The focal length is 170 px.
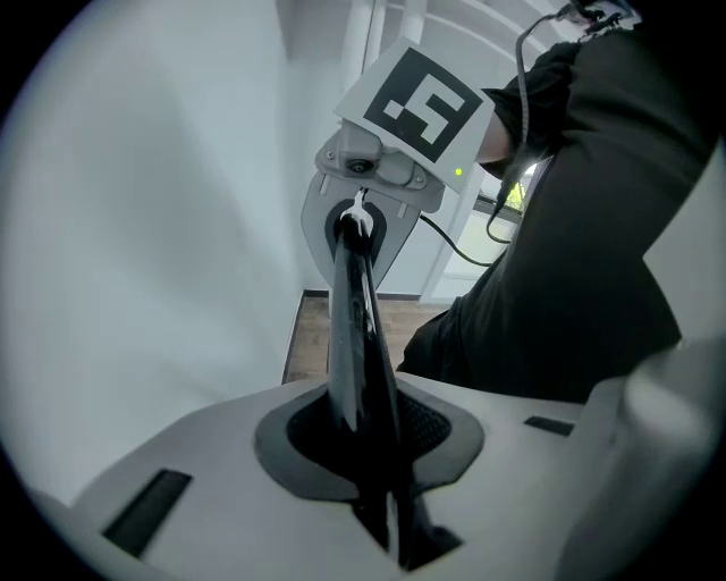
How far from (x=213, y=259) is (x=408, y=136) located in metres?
0.531

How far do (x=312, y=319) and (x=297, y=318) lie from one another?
0.122 m

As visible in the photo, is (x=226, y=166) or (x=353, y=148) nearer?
(x=353, y=148)

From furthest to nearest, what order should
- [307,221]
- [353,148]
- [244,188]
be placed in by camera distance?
1. [244,188]
2. [307,221]
3. [353,148]

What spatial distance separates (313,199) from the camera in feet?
0.407

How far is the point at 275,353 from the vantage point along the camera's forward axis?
84.8cm

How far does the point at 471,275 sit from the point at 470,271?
4.5 cm

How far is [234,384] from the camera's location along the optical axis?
0.469 meters

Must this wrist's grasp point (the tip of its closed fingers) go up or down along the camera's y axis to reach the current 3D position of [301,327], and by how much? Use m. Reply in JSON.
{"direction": "down", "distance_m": 0.235}

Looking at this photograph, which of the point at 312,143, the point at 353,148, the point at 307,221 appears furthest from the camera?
the point at 312,143

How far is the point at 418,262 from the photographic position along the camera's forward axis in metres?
1.386

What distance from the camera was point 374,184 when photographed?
0.123m

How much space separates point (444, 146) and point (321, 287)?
143.3 centimetres

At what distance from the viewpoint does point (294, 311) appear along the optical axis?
1.186m

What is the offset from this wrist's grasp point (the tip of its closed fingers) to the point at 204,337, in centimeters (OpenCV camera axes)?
(-42.7, 7.3, 24.2)

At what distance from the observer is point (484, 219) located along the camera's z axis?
120.1 cm

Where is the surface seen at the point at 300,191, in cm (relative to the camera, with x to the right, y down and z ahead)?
(-38.3, -60.3, 92.8)

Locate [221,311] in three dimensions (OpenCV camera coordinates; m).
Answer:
(-0.425, 0.064, 0.431)

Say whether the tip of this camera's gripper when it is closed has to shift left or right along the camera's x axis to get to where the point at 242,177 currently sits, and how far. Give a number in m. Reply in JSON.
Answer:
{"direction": "left", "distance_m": 0.406}

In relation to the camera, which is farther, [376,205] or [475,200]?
[475,200]

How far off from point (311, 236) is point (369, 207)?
0.056 metres

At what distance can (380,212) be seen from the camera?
0.140 m

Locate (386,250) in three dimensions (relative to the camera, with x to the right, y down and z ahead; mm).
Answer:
(22, -37, 157)

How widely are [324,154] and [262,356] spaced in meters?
0.852

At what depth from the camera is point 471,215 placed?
1.162 metres

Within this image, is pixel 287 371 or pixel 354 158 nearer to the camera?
pixel 354 158

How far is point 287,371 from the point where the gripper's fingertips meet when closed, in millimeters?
1126
